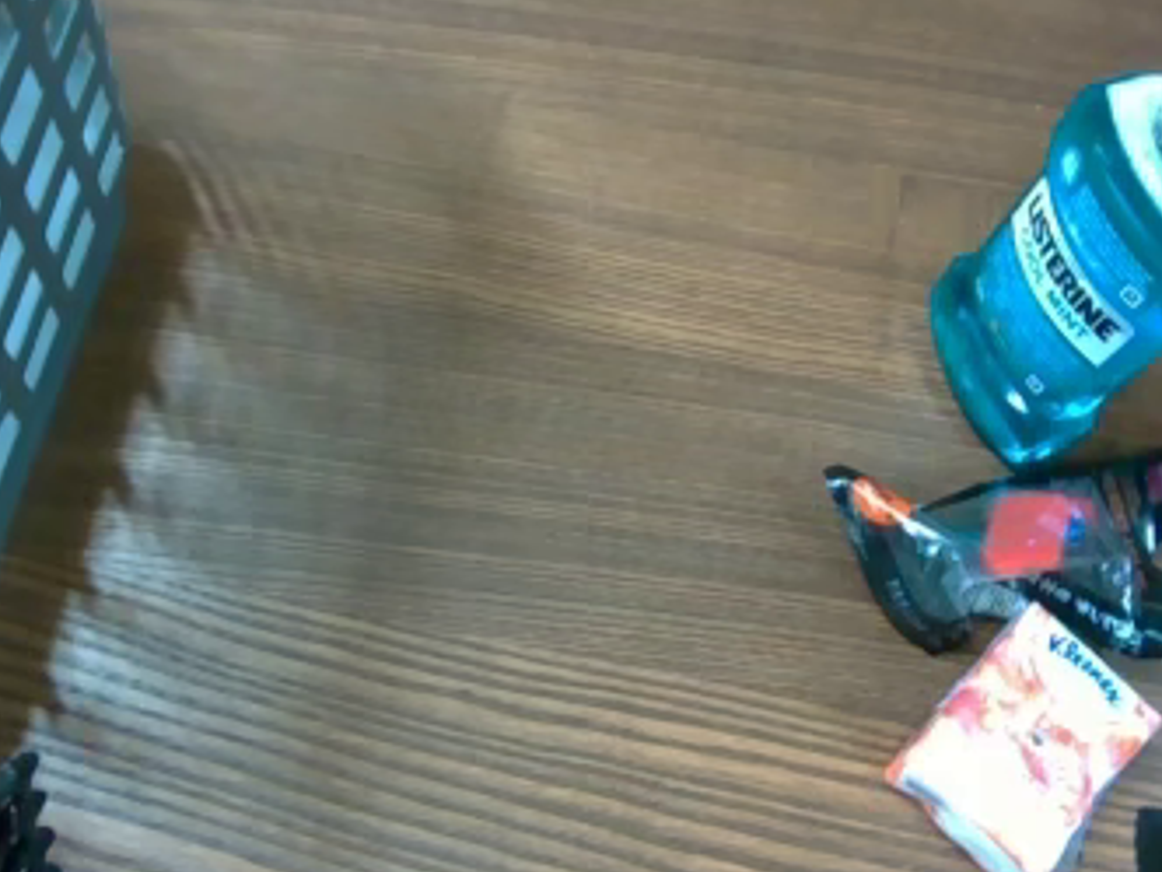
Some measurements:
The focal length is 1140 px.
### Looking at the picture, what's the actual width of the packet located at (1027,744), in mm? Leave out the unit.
52

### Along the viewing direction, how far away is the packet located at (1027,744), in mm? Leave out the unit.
345

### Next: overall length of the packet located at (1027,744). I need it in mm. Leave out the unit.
74

